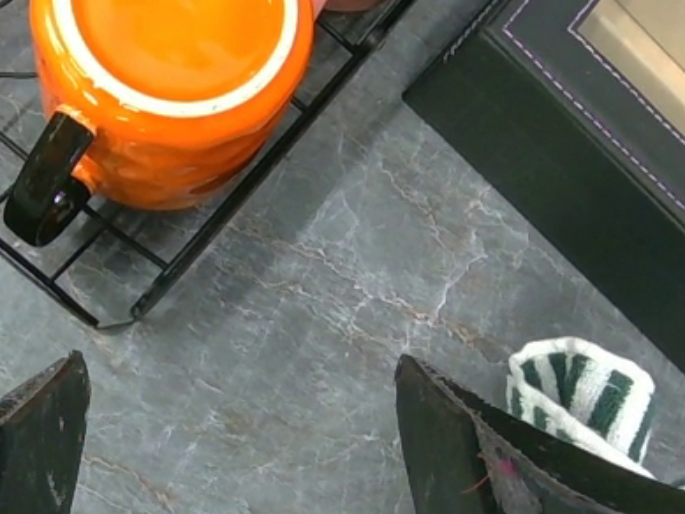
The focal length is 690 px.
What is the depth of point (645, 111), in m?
0.26
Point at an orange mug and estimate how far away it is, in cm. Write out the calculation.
Position in the image: (173, 6)
Endpoints: (36, 52), (298, 82)
Size in pixels = √((298 − 36)² + (82 − 52)²) = 264 px
True size ≈ 7.5 cm
Distance from the camera = focal length × true size ÷ size in pixels = 690 × 7.5 ÷ 264 = 19.6 cm
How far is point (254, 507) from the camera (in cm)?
29.3
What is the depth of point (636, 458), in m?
0.25
